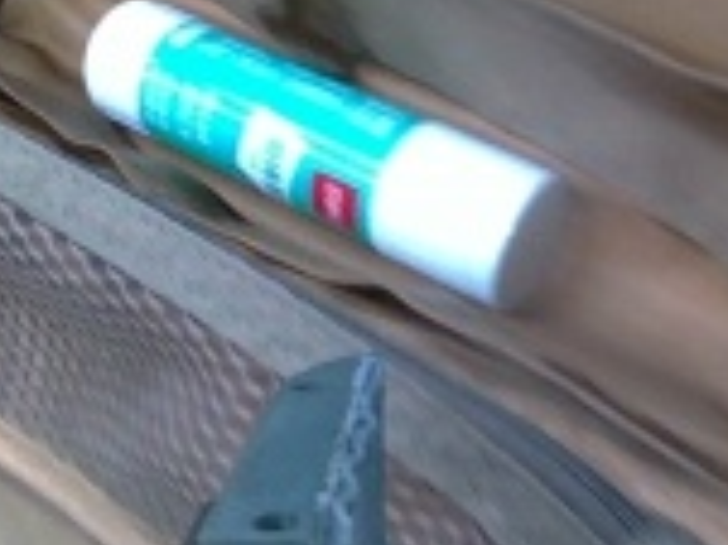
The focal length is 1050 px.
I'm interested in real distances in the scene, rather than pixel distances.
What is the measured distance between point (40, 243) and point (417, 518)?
70mm

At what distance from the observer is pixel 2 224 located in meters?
0.161

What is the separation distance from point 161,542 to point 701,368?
0.088m

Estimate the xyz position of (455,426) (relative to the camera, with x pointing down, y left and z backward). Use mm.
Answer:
(19, -11, -127)

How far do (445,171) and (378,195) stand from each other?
0.013 meters

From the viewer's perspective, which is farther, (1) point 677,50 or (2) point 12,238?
(2) point 12,238

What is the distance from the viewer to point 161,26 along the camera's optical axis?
8.44 inches

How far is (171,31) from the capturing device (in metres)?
0.213

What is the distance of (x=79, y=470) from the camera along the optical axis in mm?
172

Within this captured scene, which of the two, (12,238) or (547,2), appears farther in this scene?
(12,238)

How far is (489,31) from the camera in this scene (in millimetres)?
156

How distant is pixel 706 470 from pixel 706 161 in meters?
0.046

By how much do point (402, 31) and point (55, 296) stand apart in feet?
0.225

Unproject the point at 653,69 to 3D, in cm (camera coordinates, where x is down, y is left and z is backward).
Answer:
(-2.6, -3.8, -13.5)

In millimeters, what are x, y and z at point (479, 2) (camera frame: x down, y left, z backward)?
(-37, -17, -150)

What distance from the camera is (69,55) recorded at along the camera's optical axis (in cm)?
23.2

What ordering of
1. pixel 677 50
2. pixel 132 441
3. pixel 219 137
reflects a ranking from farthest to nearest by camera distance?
1. pixel 219 137
2. pixel 132 441
3. pixel 677 50

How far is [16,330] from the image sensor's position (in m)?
0.170

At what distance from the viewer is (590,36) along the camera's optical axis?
5.42 inches

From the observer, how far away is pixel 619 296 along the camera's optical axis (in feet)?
0.555

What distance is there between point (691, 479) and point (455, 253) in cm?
5.6

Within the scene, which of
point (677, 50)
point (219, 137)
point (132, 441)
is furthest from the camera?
point (219, 137)

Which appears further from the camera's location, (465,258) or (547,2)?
(465,258)
